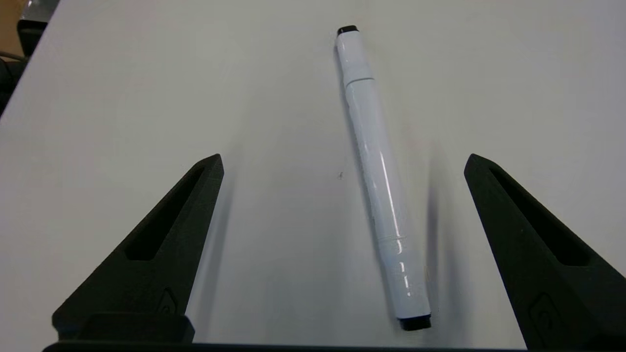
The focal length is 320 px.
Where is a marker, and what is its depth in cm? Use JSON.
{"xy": [403, 267], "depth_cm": 13.7}
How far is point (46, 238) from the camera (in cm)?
14.5
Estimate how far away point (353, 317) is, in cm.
14.0
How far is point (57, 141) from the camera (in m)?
0.162
